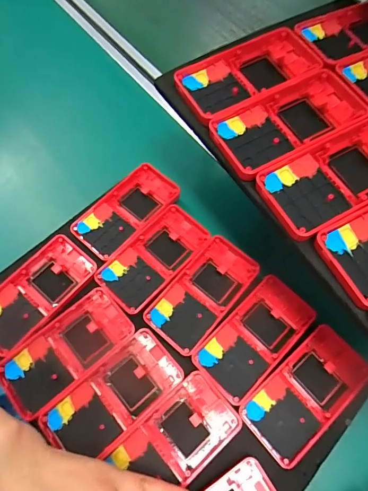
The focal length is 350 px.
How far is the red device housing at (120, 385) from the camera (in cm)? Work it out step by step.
Opposite edges: (55, 446), (166, 349)
True size ≈ 13.4 cm
Size in the image = √((166 − 55)² + (446 − 349)²) = 147 px
Depth = focal length × true size ÷ size in the image = 350 × 13.4 ÷ 147 = 31.9 cm
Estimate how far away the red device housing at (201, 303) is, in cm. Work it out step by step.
Opposite edges: (243, 251), (163, 339)
True size ≈ 12.3 cm
Size in the image = √((243 − 163)² + (339 − 251)²) = 119 px
Depth = focal length × true size ÷ size in the image = 350 × 12.3 ÷ 119 = 36.2 cm
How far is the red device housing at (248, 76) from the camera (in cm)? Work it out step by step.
Opposite edges: (184, 101), (303, 41)
True size ≈ 12.1 cm
Size in the image = √((303 − 184)² + (101 − 41)²) = 133 px
Depth = focal length × true size ÷ size in the image = 350 × 12.1 ÷ 133 = 31.8 cm
